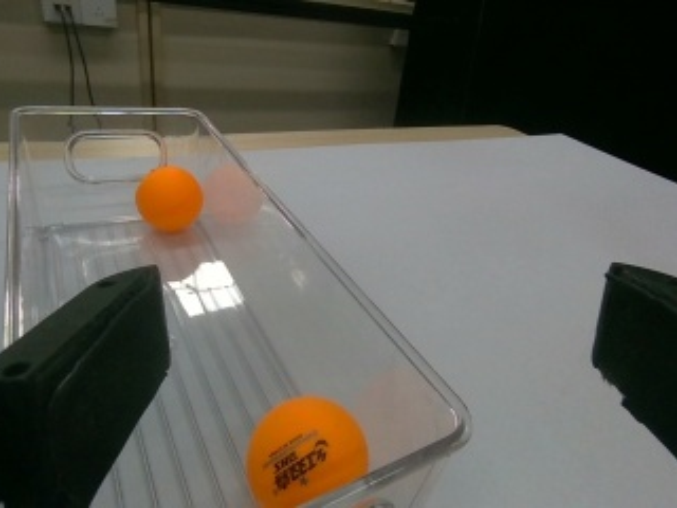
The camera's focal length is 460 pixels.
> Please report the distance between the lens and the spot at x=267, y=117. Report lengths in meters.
1.644 meters
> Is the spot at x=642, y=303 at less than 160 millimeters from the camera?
Yes
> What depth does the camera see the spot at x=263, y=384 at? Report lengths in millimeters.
208 millimeters
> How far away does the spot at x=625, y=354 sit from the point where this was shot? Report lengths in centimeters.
7.9 centimeters
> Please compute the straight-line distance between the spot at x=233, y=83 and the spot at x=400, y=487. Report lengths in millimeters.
1581 millimeters
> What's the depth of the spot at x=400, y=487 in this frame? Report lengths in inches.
4.4 inches
